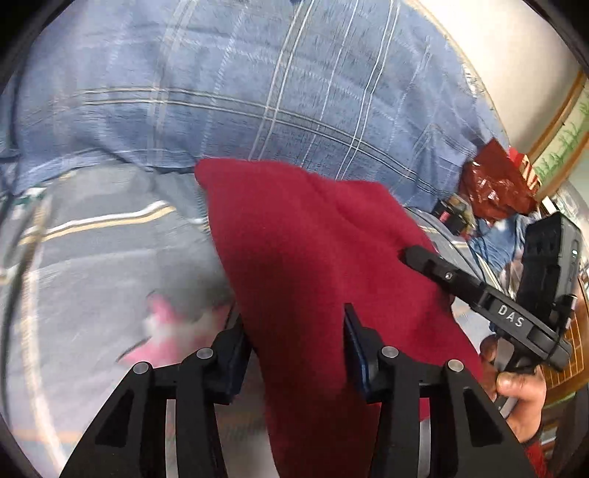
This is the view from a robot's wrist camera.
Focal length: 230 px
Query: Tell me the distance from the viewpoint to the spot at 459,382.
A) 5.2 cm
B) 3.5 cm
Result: A)
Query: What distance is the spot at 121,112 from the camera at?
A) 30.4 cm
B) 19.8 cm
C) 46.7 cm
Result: B)
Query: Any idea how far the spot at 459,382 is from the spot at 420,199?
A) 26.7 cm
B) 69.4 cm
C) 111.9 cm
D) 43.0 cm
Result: B)
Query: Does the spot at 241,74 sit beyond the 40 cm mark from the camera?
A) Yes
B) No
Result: B)
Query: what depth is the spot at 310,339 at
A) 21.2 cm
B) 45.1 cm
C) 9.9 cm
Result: C)
